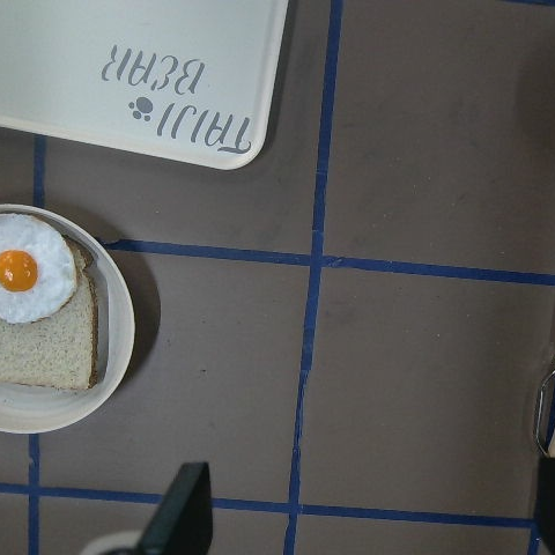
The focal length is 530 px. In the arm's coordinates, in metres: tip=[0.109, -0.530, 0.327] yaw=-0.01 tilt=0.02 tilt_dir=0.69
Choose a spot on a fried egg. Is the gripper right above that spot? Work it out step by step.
Fried egg: pixel (19, 259)
Going straight down, the gripper lands at: (338, 313)
Offset right in the image: about -0.268 m
Offset up in the image: about 0.053 m
Image right, in the arm's axes = (cos(yaw), sin(yaw)) = (cos(-0.01), sin(-0.01)) = (1.000, -0.010)
Image up, in the arm's axes = (-sin(yaw), cos(yaw)) = (0.010, 1.000)
Move = offset right * image right + offset up * image up = -0.268 * (1.000, -0.010) + 0.053 * (0.010, 1.000) = (-0.267, 0.056) m
Goal = tip + move = (0.109, -0.530) + (-0.267, 0.056) = (-0.158, -0.474) m
Distance to move = sqrt((-0.267)^2 + 0.056^2) = 0.273 m
Lined up (within 0.02 m)? 0.273 >= 0.02, so no
